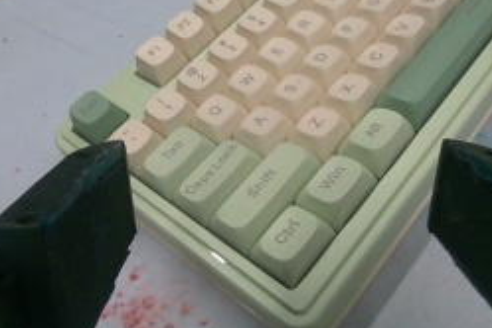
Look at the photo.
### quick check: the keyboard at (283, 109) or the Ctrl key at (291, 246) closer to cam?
Ctrl key

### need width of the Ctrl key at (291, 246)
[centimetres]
1.7

